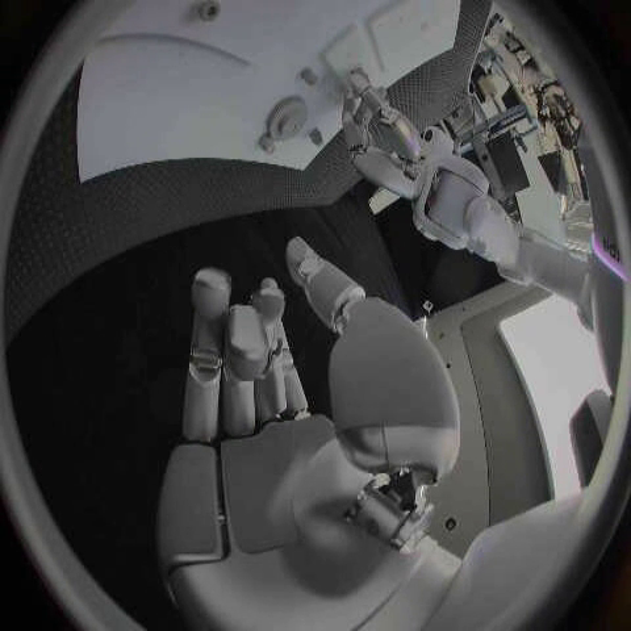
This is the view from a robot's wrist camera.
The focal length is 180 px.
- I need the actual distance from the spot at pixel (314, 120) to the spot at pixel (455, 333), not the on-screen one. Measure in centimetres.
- Close to 322.8 cm.
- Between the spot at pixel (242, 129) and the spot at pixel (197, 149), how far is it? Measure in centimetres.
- Straight line: 5.9 cm.
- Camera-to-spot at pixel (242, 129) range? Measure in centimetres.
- Maybe 16.6 cm.
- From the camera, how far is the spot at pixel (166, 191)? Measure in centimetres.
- Depth: 16.2 cm.
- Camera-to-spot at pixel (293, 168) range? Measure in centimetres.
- That's 33.3 cm.
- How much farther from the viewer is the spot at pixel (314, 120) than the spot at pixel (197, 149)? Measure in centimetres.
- by 7.4 cm
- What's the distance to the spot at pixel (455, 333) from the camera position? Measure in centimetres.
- Roughly 234.0 cm.
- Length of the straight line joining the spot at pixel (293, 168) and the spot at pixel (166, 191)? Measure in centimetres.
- 26.0 cm or so.
